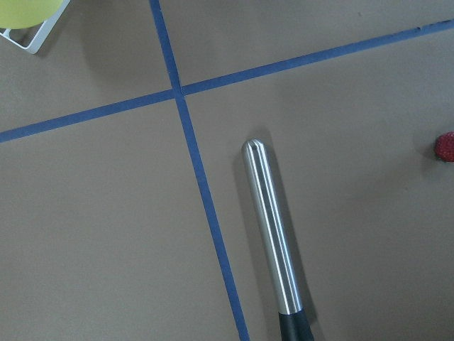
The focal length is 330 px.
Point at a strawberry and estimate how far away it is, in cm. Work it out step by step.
Location: (443, 148)
Edge pixels: (444, 133), (444, 160)
Size in pixels = 160 - 133 = 27 px
Actual size ~ 2.8 cm
Depth = focal length * actual size / size in pixels = 330 * 2.8 / 27 = 34.2 cm
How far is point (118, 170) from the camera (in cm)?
33.2
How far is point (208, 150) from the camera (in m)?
0.337
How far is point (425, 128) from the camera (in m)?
0.350
